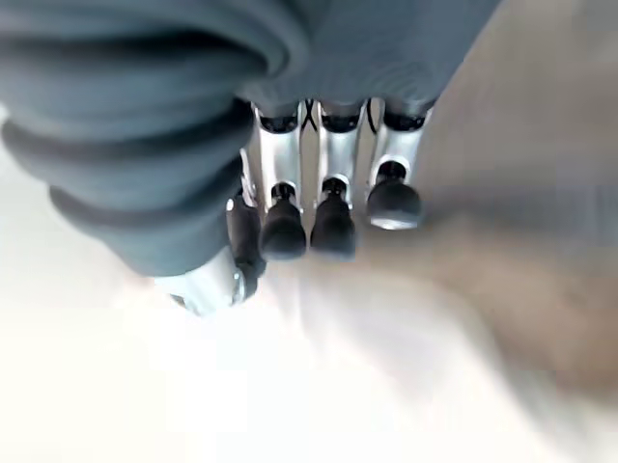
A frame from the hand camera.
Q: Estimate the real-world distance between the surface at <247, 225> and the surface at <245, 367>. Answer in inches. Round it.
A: 12 inches or so.
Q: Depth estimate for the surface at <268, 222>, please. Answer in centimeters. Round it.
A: Close to 13 centimeters.
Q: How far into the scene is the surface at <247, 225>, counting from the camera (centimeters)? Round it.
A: Roughly 15 centimeters.
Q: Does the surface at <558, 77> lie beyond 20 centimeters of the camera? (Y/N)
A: Y
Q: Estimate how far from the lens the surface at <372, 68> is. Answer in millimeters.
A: I'd say 72 millimeters.
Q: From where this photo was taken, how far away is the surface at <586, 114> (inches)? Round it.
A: Roughly 16 inches from the viewpoint.
